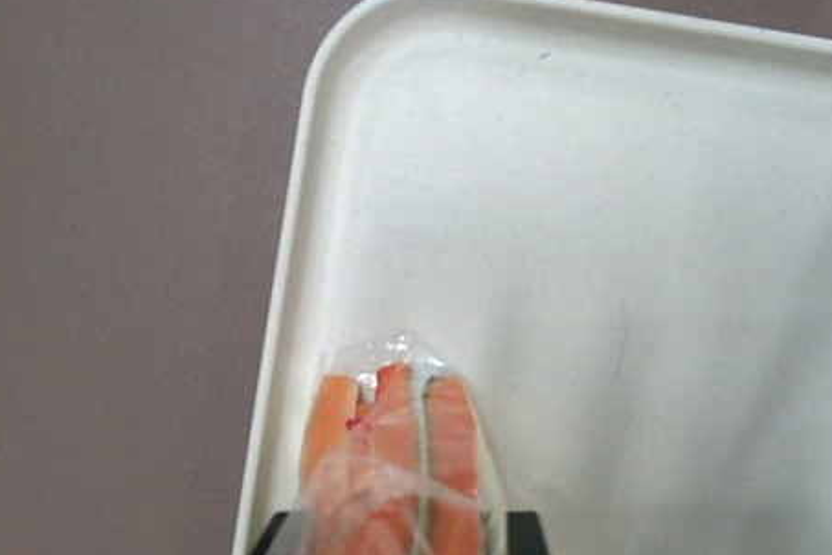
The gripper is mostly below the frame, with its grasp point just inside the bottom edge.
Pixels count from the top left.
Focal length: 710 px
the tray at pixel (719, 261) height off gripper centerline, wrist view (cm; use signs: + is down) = -5.9
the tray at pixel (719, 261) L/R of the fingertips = right
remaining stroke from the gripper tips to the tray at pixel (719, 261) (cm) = 3.9
